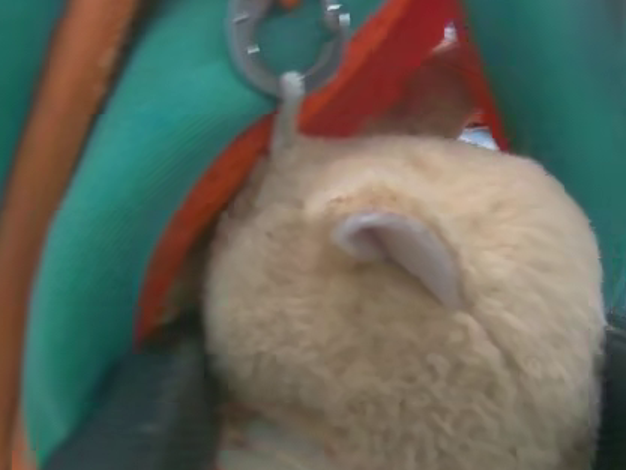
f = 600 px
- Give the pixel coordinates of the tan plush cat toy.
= x=407, y=358
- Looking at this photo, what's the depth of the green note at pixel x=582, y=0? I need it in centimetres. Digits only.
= not in this picture
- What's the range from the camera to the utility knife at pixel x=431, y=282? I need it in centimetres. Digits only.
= utility knife not found
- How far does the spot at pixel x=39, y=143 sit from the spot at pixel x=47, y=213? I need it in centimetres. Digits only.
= 0.9
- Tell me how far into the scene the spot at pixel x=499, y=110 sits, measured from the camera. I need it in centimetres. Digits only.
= 9.6
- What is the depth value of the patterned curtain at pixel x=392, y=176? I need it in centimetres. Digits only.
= not in the image
